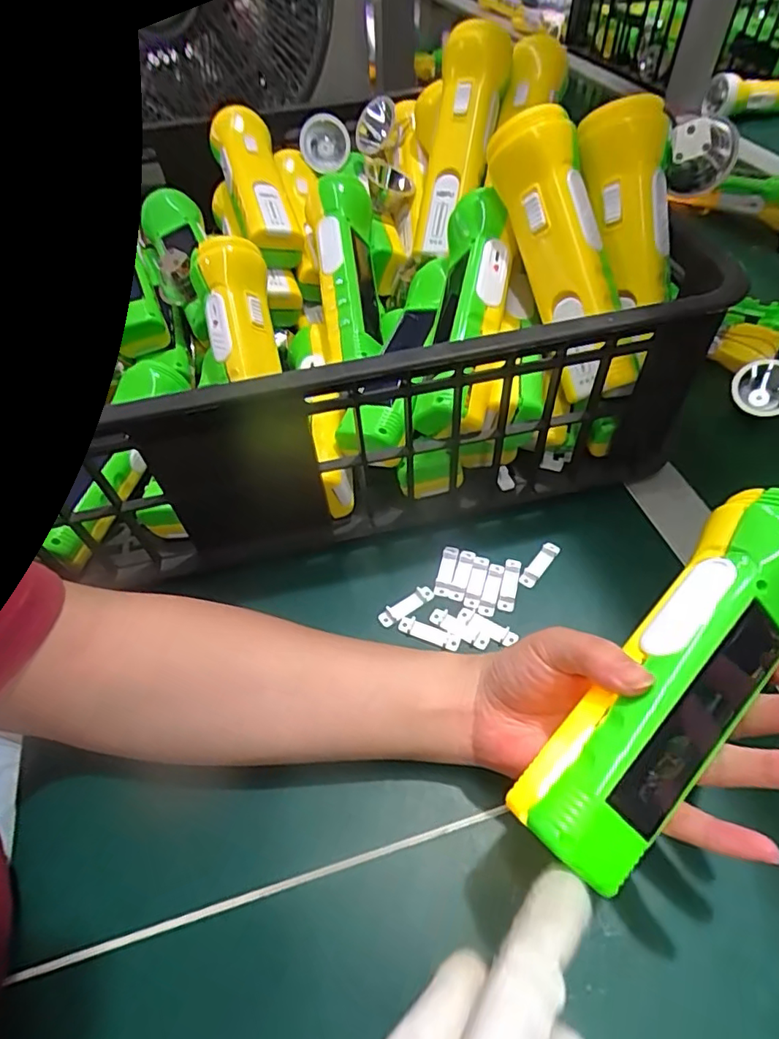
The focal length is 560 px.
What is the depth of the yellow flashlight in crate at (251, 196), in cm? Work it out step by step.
Edges: (228, 105), (283, 269)
Physical size ≈ 14.2 cm
Size in pixels = sqrt((283 - 228)^2 + (269 - 105)^2) = 173 px
Distance from the camera = focal length * physical size / size in pixels = 560 * 14.2 / 173 = 46.0 cm
